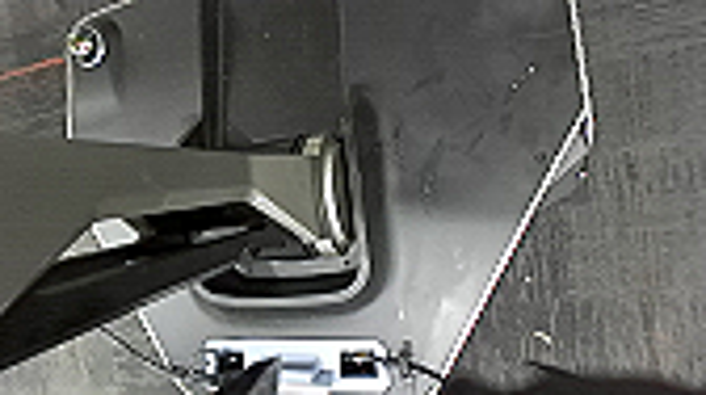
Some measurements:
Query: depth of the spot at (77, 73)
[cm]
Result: 53.9 centimeters
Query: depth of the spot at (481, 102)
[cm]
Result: 38.2 centimeters
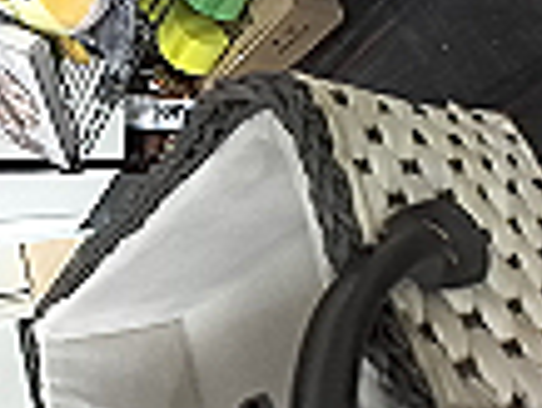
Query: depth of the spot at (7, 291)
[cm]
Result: 298.4 centimeters
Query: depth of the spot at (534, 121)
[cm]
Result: 81.6 centimeters
